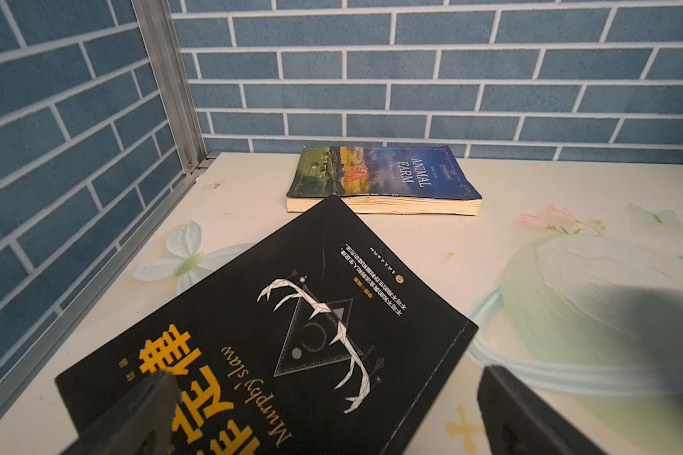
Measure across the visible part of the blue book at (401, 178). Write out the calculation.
Physical size ≈ 21.0 cm
Edge pixels: (294, 177), (466, 180)
Size in the image = √((466 − 294)² + (180 − 177)²) = 172 px
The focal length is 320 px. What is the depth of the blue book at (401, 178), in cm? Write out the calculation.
Distance = focal length × physical size ÷ size in the image = 320 × 21.0 ÷ 172 = 39.1 cm
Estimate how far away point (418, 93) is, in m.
0.438
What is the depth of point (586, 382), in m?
0.207
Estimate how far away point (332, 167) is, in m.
0.429
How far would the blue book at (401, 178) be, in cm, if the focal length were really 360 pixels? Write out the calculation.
Distance = focal length × physical size ÷ size in the image = 360 × 21.0 ÷ 172 = 44.0 cm
